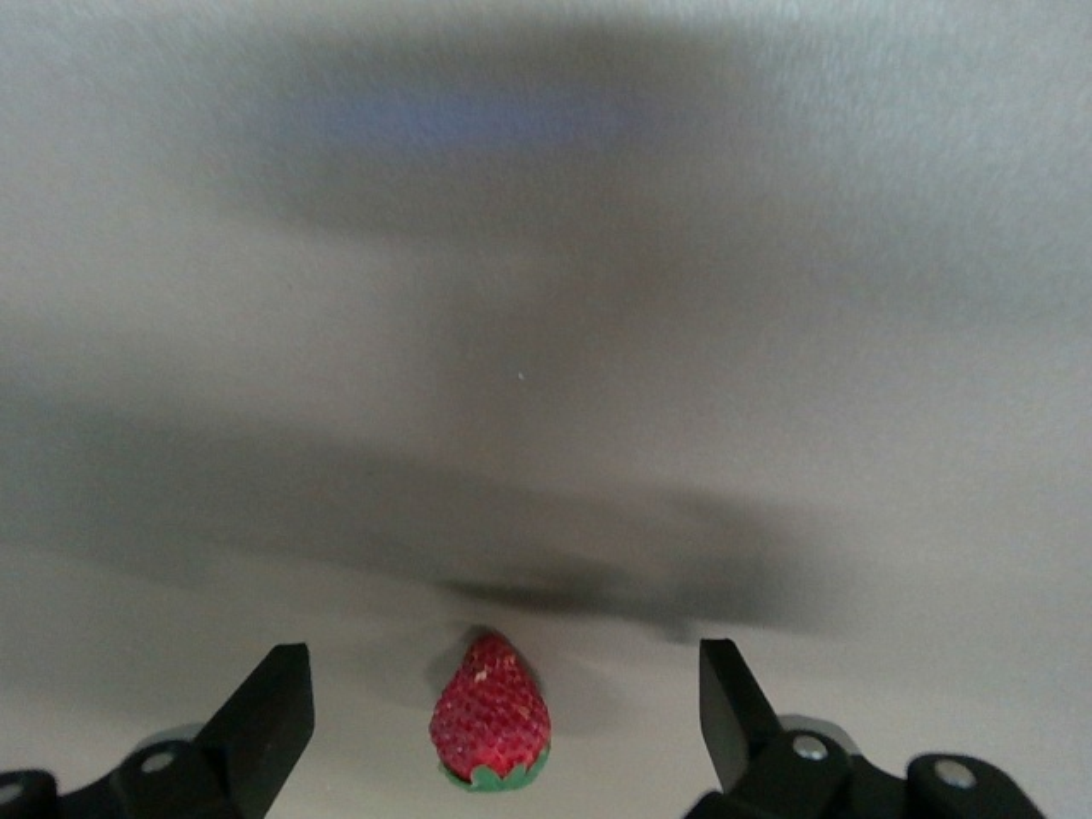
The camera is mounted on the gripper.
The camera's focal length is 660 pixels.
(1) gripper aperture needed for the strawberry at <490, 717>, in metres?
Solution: 0.029
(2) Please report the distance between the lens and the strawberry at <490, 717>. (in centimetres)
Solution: 16.0
